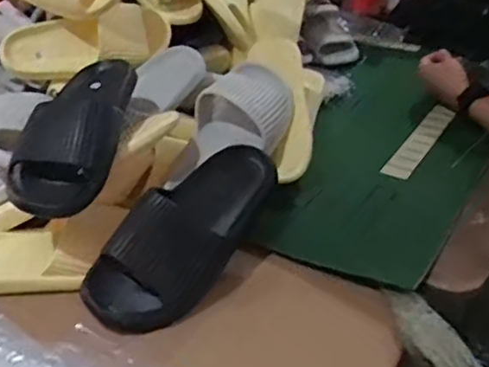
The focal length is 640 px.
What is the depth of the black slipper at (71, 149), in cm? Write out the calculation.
Opposite edges: (99, 61), (46, 220)
Physical size across the view ≈ 19.6 cm
Size in the image = √((99 - 46)² + (220 - 61)²) = 168 px
Depth = focal length × physical size / size in the image = 640 × 19.6 / 168 = 74.7 cm
